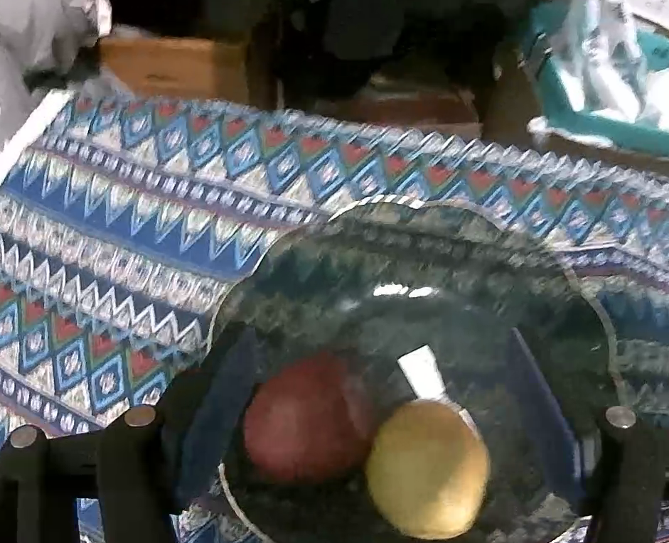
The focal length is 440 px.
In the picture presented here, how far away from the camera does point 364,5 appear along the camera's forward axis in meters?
0.440

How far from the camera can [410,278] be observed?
30.3 cm

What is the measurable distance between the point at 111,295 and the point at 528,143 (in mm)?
512

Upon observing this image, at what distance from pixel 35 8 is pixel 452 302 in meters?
0.709

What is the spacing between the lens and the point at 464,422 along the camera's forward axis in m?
0.220

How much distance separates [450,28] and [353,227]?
0.427m

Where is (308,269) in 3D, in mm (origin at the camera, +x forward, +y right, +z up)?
(303, -18, 1)

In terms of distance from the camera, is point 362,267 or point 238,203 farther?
point 238,203

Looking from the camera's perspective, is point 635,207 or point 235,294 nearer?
point 235,294

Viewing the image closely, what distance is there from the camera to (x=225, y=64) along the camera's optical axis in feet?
2.279

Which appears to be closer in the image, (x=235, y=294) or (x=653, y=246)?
(x=235, y=294)

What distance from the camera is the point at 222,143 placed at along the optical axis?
0.347 meters

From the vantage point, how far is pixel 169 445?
0.241 ft

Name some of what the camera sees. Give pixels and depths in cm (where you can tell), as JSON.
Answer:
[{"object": "red fruit", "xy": [307, 418], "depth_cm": 20.7}, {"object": "blue patterned cloth", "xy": [97, 247], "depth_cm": 31.5}, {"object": "yellow fruit", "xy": [428, 468], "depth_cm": 19.2}, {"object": "dark glass bowl", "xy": [311, 247]}]

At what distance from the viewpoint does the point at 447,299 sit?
0.296m

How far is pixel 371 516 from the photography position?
21.6cm

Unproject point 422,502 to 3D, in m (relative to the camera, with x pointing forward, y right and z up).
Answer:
(0.185, 0.039, -0.112)

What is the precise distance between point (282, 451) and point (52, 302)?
22.0cm
